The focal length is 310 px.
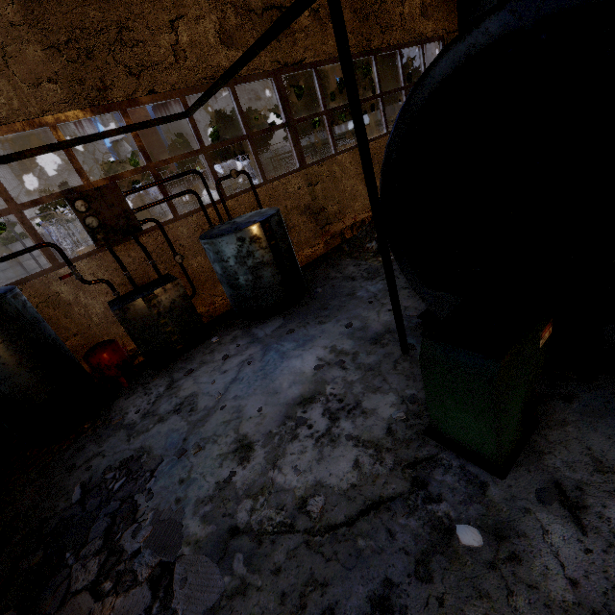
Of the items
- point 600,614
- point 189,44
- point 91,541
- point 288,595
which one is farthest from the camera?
point 189,44

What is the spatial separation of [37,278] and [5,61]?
145 inches

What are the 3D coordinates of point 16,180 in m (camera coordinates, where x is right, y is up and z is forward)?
(-67.77, 29.68, 71.69)

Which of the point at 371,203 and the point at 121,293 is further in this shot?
the point at 121,293

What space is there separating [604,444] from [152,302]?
7136 millimetres

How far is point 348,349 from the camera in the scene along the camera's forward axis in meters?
5.37

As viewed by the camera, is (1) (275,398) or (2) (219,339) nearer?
(1) (275,398)

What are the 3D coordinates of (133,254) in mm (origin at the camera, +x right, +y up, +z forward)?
(-3922, 1199, 6914)

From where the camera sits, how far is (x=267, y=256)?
677cm

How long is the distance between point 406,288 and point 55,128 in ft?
24.6

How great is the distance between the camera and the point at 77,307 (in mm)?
6504

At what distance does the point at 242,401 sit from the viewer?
16.6 ft

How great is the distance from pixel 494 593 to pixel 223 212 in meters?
8.10

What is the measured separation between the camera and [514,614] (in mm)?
2176

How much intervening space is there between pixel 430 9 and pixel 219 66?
8877mm

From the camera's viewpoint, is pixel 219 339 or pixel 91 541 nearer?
pixel 91 541

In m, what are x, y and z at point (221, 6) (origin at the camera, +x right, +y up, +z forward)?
(-1.95, 6.83, 6.97)

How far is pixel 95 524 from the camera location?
3.82 metres

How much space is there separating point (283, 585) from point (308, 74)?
32631 millimetres

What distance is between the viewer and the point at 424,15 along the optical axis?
10.7 m

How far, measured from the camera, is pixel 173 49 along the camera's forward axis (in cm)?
660

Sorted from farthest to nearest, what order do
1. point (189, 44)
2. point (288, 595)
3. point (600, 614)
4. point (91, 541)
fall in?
point (189, 44) → point (91, 541) → point (288, 595) → point (600, 614)

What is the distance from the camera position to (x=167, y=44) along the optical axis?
6520 millimetres
